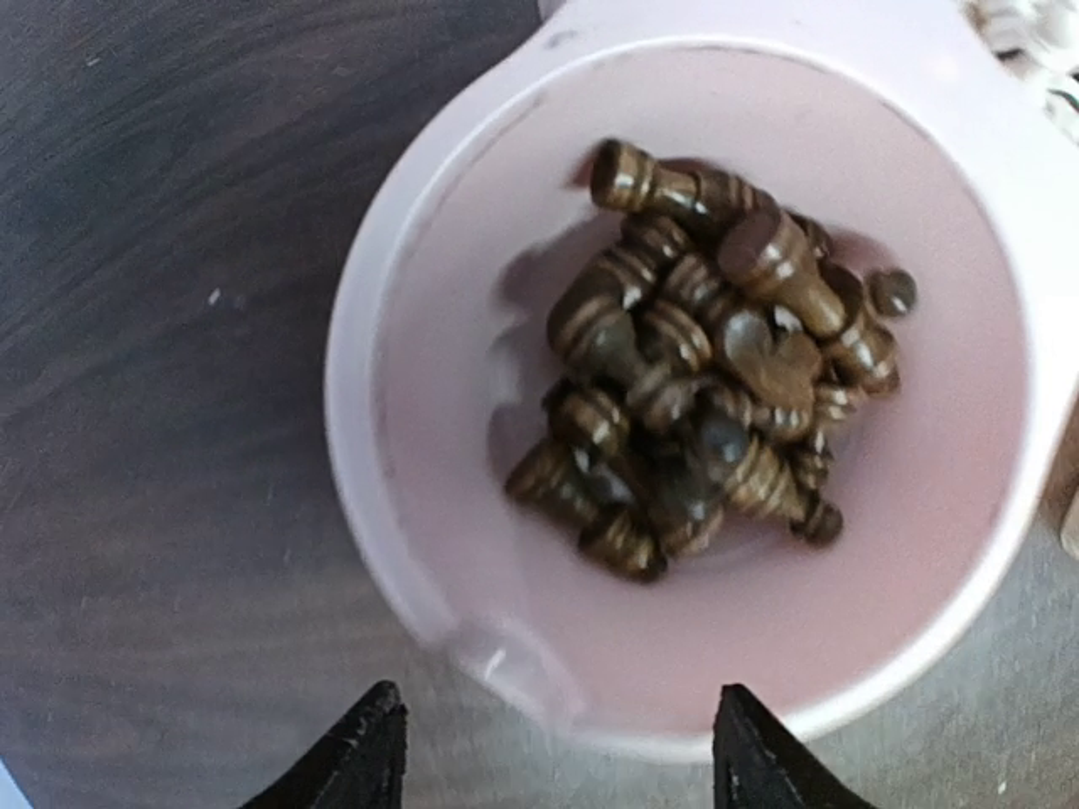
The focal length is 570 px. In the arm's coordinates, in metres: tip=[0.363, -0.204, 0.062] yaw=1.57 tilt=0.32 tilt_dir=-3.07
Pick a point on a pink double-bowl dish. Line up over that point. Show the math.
Pink double-bowl dish: pixel (870, 113)
Spot straight below the gripper: (562, 677)
Gap right in the picture ≈ 0.055 m
Gap up in the picture ≈ 0.108 m
Picture right, in the arm's axes = (cos(yaw), sin(yaw)) = (cos(1.57), sin(1.57)) = (0.001, 1.000)
Picture up, in the arm's axes = (-sin(yaw), cos(yaw)) = (-1.000, 0.001)
Move = gap right * picture right + gap up * picture up = 0.055 * (0.001, 1.000) + 0.108 * (-1.000, 0.001) = (-0.108, 0.055) m
Target = tip + move = (0.363, -0.204) + (-0.108, 0.055) = (0.255, -0.149) m
Distance to move = sqrt((-0.108)^2 + 0.055^2) = 0.121 m
Lined up already (within 0.02 m)? 0.121 >= 0.02, so no
